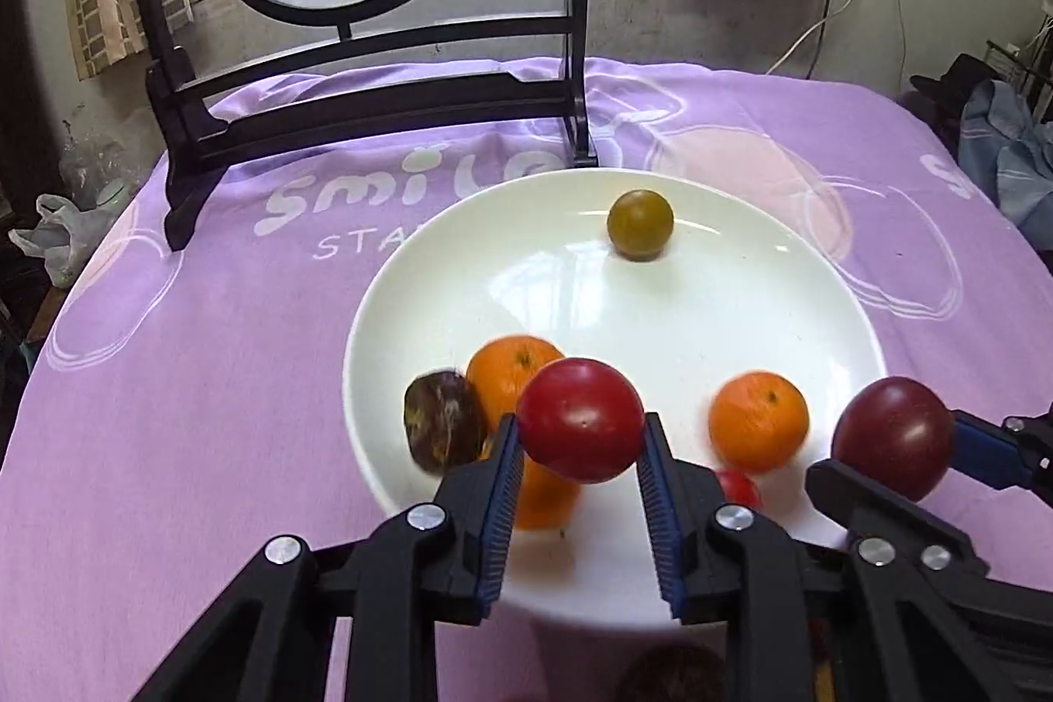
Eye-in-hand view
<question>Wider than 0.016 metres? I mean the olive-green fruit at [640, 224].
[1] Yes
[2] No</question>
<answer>1</answer>
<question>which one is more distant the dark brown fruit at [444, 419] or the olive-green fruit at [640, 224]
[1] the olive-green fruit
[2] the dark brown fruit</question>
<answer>1</answer>
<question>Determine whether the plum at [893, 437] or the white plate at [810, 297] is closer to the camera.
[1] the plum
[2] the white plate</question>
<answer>1</answer>
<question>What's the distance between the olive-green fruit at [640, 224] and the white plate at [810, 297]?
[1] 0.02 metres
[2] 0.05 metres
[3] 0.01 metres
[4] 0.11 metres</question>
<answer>4</answer>
